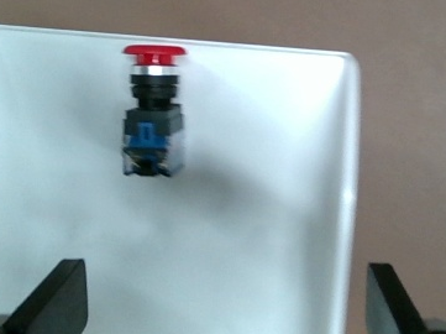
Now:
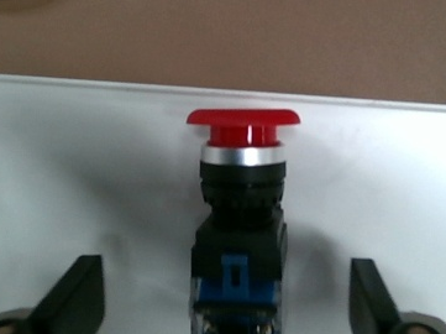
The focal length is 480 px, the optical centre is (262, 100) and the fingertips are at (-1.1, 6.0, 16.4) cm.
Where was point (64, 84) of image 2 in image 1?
[55, 33]
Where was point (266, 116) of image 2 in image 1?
[166, 49]
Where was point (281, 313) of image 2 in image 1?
[171, 154]
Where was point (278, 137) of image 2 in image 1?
[174, 61]
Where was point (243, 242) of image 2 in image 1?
[150, 116]
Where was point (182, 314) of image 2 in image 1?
[118, 155]
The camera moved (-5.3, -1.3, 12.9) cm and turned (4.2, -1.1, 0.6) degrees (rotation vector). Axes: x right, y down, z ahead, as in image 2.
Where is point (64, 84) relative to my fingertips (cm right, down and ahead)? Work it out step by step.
Same point in image 1: (55, 33)
Lens distortion: small
Without the rotation = (55, 33) rotated by (-4.2, 1.1, -0.6) degrees = (67, 71)
Parallax in y = 71 - 84 = -13 px
Pixels from centre = 71 - 100 = -29 px
Depth = (focal length * move down - pixels from centre * move ahead) / parallax = (480 * (-1.3) - (-29) * 12.9) / (-13) = (-624 - (-374.1)) / (-13) = -249.9 / (-13) = 19.2 cm
Right of the camera = (x - centre x) * depth / focal length = (64 - 262) * 19.2 / 480 = -7.9 cm
Down from the camera = (y - centre y) * depth / focal length = (84 - 100) * 19.2 / 480 = -0.6 cm
From the fingertips = (right, down, depth) - fingertips = (-7.9, -0.6, 19.2) - (-1.1, 6.0, 16.4) = (-6.8, -6.6, 2.8) cm
If I closed now, would that point be between the fingertips? no
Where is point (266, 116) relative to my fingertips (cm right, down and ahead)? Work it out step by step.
Same point in image 1: (166, 49)
Lens distortion: small
Without the rotation = (166, 49) rotated by (-4.2, 1.1, -0.6) degrees = (176, 85)
Parallax in x = 176 - 266 = -90 px
Pixels from centre = 176 - 262 = -86 px
Depth = (focal length * move right - pixels from centre * move ahead) / parallax = (480 * (-5.3) - (-86) * 12.9) / (-90) = (-2544 - (-1109.4)) / (-90) = -1434.6 / (-90) = 15.9 cm
Right of the camera = (x - centre x) * depth / focal length = (266 - 262) * 15.9 / 480 = 0.1 cm
Down from the camera = (y - centre y) * depth / focal length = (116 - 100) * 15.9 / 480 = 0.5 cm
From the fingertips = (right, down, depth) - fingertips = (0.1, 0.5, 15.9) - (-1.1, 6.0, 16.4) = (1.2, -5.5, -0.5) cm
If I closed now, would that point be between the fingertips? no
